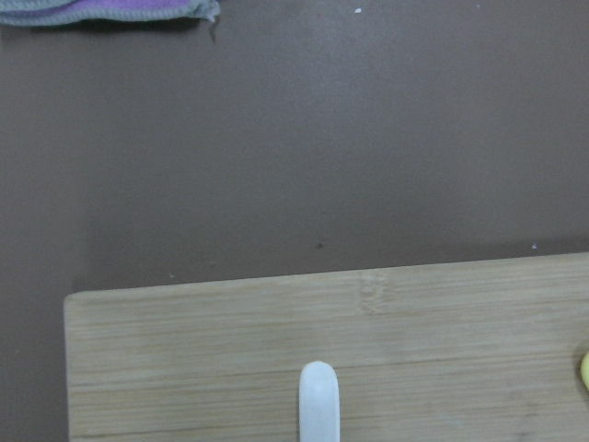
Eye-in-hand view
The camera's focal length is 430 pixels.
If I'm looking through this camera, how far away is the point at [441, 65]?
Maybe 22.0 centimetres.
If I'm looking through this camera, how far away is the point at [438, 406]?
Maybe 19.3 centimetres.
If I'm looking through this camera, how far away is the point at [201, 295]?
Maybe 19.9 centimetres.
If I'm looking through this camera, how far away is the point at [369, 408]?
Maybe 19.3 centimetres.
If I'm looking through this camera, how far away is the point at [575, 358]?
Maybe 19.2 centimetres.
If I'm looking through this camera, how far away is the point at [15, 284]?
Maybe 21.6 centimetres.
